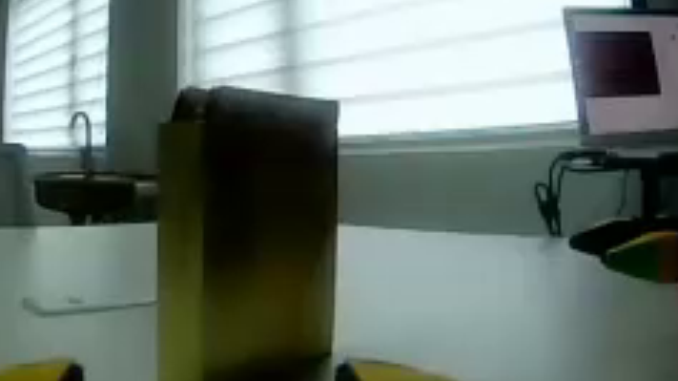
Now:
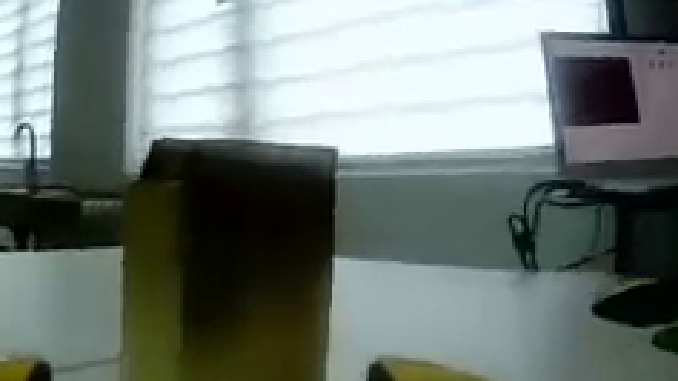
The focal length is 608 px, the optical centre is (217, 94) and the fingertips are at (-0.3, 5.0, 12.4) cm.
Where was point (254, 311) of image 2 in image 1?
[267, 235]
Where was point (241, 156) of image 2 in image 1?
[252, 102]
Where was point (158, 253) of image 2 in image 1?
[185, 187]
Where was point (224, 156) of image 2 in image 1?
[237, 102]
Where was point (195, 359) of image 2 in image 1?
[216, 279]
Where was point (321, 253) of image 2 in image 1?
[327, 191]
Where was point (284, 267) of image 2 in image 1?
[296, 204]
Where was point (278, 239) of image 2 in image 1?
[290, 179]
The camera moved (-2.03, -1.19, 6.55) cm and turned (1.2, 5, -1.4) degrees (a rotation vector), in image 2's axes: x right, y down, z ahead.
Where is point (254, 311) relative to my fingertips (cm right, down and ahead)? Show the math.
Match in image 1: (267, 235)
Lens distortion: too large to triangulate
Depth ≈ 26.4 cm
Right of the camera ≈ 1.7 cm
Down from the camera ≈ 9.9 cm
From the fingertips = (right, down, depth) - fingertips = (1.7, 9.9, 26.4) - (-0.3, 5.0, 12.4) = (2.0, 4.9, 14.0) cm
Between the fingers? no
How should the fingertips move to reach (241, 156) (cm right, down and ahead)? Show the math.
Match in image 1: (252, 102)
Lens distortion: small
Without the rotation = (252, 102) rotated by (-1.2, -5, 1.4) degrees = (199, 115)
Disparity in x = 199 - 241 = -42 px
Pixels from centre = 199 - 217 = -18 px
Depth = (focal length * move right - pixels from centre * move ahead) / disparity = (608 * (-2.03) - (-18) * 6.55) / (-42) = (-1234.24 - (-117.9)) / (-42) = -1116.34 / (-42) = 26.6 cm
Right of the camera = (x - centre x) * depth / focal length = (241 - 217) * 26.6 / 608 = 1.1 cm
Down from the camera = (y - centre y) * depth / focal length = (156 - 94) * 26.6 / 608 = 2.7 cm
From the fingertips = (right, down, depth) - fingertips = (1.1, 2.7, 26.6) - (-0.3, 5.0, 12.4) = (1.4, -2.3, 14.2) cm
Between the fingers? no
